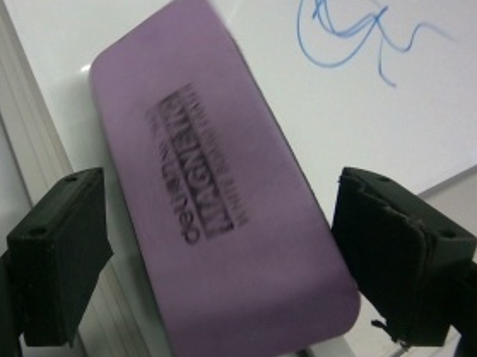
**What's the purple eraser's width? Reply in plain English.**
About 49 millimeters.

